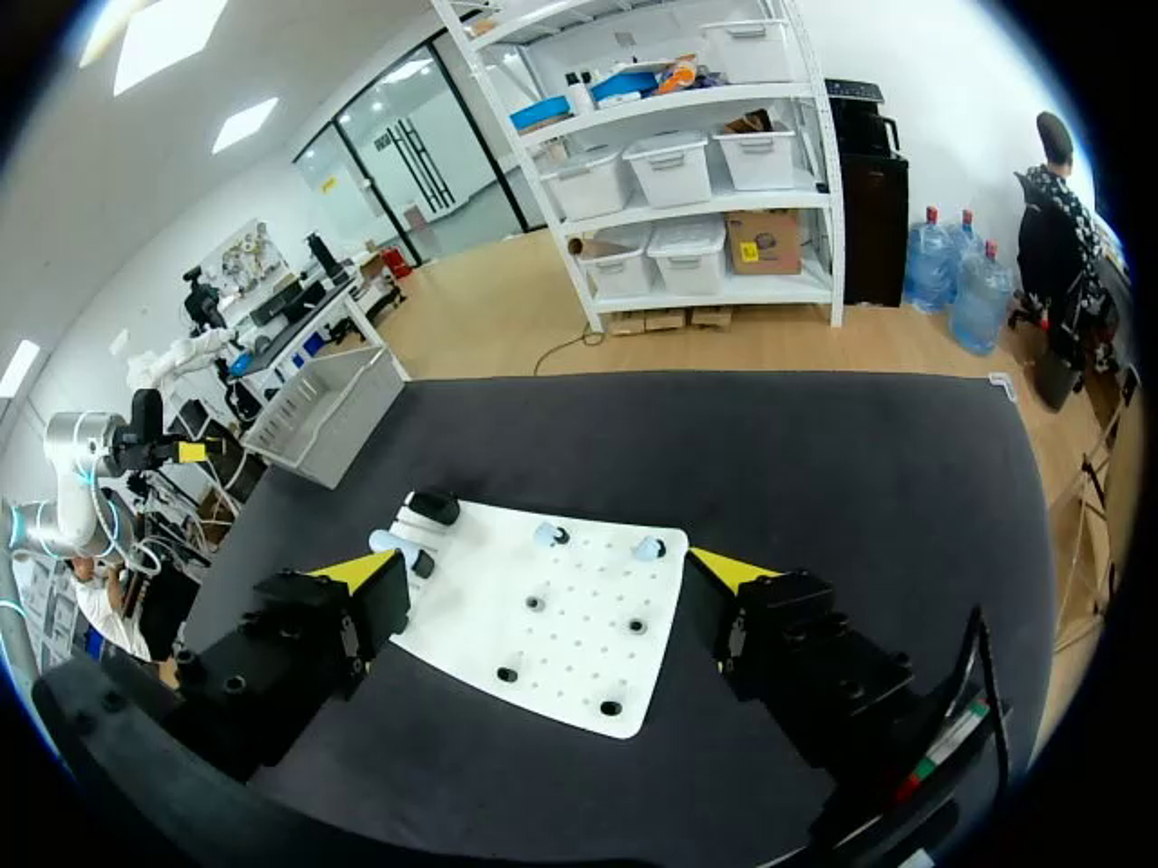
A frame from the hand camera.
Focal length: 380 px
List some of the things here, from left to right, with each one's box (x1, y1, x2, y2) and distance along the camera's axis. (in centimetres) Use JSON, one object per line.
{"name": "white perforated board", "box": [389, 501, 688, 740], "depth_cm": 25.4}
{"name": "blue tray", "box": [510, 96, 570, 130], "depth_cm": 111.4}
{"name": "white plastic storage bin", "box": [543, 145, 631, 221], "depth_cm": 122.9}
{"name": "white metal shelf", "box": [559, 168, 831, 237], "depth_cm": 96.9}
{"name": "white plastic storage bin", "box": [579, 222, 662, 298], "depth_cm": 155.3}
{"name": "white metal shelf", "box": [595, 255, 832, 313], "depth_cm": 126.8}
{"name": "cardboard box", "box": [608, 311, 646, 336], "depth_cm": 177.9}
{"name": "white plastic storage bin", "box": [622, 132, 711, 208], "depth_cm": 106.1}
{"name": "cardboard box", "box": [646, 309, 686, 331], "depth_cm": 168.2}
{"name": "white plastic storage bin", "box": [648, 215, 726, 295], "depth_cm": 133.2}
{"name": "cardboard box", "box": [691, 306, 733, 329], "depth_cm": 154.8}
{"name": "white plastic storage bin", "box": [715, 121, 796, 190], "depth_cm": 96.9}
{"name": "cardboard box", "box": [727, 210, 802, 275], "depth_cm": 126.7}

